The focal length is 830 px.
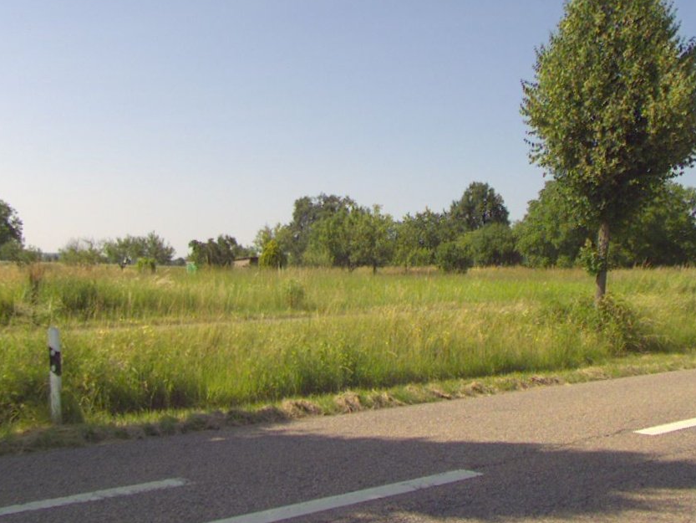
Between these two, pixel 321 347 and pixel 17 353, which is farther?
pixel 321 347

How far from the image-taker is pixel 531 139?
20.7 metres

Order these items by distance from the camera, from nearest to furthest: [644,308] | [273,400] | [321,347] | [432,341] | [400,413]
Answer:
[400,413], [273,400], [321,347], [432,341], [644,308]

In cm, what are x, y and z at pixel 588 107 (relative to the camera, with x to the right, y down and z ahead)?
(546, -339, 1962)

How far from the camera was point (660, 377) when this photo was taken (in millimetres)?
14946

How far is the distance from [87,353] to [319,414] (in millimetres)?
3215

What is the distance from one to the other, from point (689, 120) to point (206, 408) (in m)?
13.3

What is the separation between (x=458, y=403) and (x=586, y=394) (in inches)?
90.0

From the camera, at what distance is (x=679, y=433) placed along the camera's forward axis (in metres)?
9.08

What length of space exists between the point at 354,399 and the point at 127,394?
299cm

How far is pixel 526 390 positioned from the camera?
42.2ft

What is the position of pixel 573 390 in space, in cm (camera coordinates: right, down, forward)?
(341, 189, 1294)

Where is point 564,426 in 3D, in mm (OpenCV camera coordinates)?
(2400, 1774, 9464)

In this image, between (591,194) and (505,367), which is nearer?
(505,367)

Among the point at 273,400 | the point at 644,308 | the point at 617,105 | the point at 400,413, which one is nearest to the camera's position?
the point at 400,413

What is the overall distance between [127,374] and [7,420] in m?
1.78

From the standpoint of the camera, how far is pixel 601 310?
20303mm

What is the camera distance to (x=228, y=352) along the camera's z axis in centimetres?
1246

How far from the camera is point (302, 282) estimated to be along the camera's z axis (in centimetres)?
2125

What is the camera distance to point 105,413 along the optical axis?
9.12 meters

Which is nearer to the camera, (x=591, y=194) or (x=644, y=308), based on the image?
(x=591, y=194)

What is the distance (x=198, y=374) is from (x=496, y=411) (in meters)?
4.10

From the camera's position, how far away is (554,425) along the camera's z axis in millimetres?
9470
